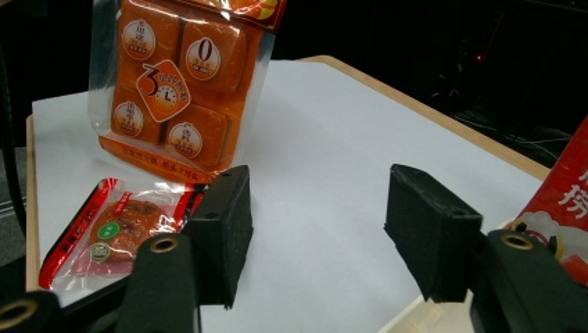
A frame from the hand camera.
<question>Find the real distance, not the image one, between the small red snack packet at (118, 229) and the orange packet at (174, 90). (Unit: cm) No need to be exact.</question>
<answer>13</answer>
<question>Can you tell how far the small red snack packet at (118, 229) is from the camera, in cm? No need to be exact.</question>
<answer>26</answer>
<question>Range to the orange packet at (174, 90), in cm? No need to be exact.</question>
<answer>28</answer>
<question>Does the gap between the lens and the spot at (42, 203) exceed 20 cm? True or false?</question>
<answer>True</answer>
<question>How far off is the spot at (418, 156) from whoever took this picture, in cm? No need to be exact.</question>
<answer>39</answer>
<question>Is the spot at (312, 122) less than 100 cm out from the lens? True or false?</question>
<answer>True</answer>
